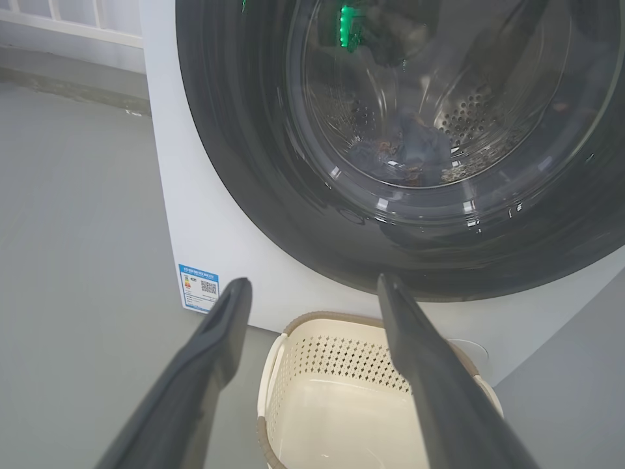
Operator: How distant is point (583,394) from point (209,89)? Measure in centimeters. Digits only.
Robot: 79.9
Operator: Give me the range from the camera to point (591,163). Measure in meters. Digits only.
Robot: 0.273
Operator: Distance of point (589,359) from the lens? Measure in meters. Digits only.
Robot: 0.638
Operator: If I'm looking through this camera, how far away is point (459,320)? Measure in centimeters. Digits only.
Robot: 45.3
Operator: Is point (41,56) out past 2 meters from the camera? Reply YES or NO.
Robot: NO
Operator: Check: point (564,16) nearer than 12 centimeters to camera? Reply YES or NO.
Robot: NO
